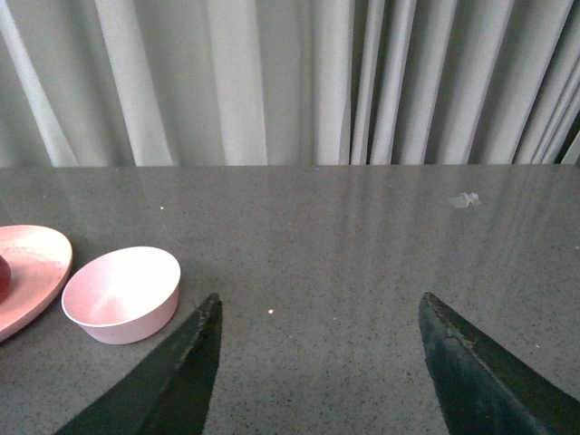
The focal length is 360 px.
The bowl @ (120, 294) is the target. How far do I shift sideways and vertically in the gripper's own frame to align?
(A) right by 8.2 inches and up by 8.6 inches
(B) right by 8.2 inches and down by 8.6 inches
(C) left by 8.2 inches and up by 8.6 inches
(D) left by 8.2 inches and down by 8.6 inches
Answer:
D
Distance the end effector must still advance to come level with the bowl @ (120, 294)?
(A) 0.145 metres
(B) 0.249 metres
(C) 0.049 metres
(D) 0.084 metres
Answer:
B
